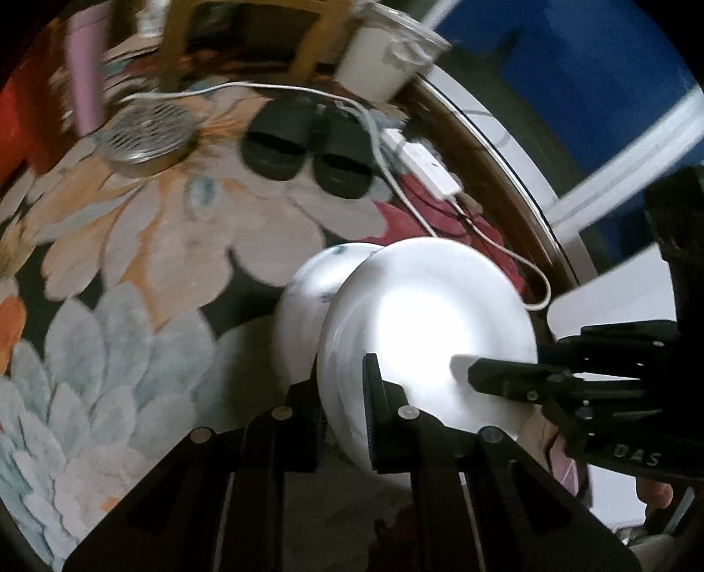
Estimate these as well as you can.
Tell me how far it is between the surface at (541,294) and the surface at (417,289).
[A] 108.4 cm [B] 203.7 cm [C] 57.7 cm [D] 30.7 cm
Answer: [C]
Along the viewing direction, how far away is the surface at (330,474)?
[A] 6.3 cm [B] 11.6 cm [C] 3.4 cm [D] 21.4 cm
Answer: [D]
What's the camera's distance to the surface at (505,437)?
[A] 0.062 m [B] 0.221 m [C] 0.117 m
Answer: [A]
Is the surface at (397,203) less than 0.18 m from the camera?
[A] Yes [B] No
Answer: [B]
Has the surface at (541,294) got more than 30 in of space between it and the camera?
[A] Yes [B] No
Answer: [B]
